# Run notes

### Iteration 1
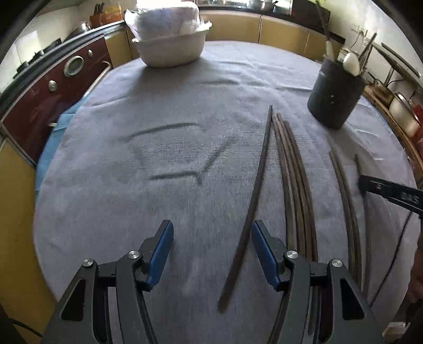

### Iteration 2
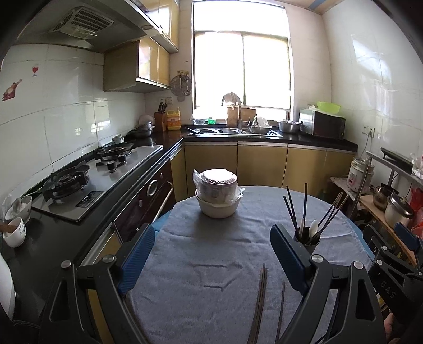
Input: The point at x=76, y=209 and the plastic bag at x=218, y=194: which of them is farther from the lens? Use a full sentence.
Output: Of the point at x=76, y=209 and the plastic bag at x=218, y=194, the more remote from the camera is the plastic bag at x=218, y=194.
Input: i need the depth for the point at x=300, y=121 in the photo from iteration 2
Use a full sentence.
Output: Looking through the camera, the point at x=300, y=121 in the photo from iteration 2 is about 60 inches away.
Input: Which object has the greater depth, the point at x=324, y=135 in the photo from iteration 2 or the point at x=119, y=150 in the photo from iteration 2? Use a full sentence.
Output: Ranking the point at x=324, y=135 in the photo from iteration 2 and the point at x=119, y=150 in the photo from iteration 2 by depth, the farther comes out as the point at x=324, y=135 in the photo from iteration 2.
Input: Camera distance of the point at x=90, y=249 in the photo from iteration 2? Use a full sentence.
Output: The camera depth at the point at x=90, y=249 in the photo from iteration 2 is 11 inches.
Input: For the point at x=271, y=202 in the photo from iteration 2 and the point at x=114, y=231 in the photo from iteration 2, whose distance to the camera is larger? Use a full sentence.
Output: Comparing how far the point at x=271, y=202 in the photo from iteration 2 and the point at x=114, y=231 in the photo from iteration 2 are from the camera, the farther is the point at x=271, y=202 in the photo from iteration 2.
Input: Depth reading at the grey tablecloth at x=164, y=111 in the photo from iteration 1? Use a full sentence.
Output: The camera sees the grey tablecloth at x=164, y=111 in the photo from iteration 1 at a depth of 8 inches.
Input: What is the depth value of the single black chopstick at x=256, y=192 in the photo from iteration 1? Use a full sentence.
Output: From where the picture was taken, the single black chopstick at x=256, y=192 in the photo from iteration 1 is about 6 inches away.
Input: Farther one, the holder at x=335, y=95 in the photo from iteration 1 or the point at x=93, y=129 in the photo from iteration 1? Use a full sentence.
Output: Of the holder at x=335, y=95 in the photo from iteration 1 and the point at x=93, y=129 in the photo from iteration 1, the more remote from the camera is the point at x=93, y=129 in the photo from iteration 1.
